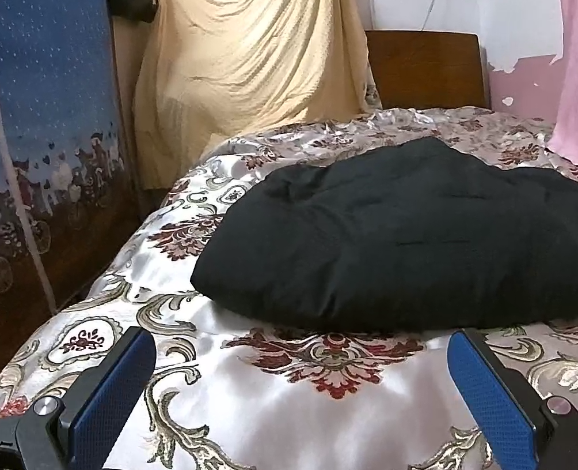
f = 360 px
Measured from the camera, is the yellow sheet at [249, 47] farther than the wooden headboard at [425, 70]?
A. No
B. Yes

A.

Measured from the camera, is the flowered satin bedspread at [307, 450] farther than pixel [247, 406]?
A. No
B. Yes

A.

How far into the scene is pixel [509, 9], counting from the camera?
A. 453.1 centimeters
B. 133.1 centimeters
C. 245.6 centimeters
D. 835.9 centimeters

B.

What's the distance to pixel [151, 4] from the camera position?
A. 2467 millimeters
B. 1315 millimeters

B.

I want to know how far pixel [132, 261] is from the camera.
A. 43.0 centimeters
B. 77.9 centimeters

A.

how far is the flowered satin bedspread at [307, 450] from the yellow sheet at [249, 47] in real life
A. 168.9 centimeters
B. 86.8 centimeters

A.

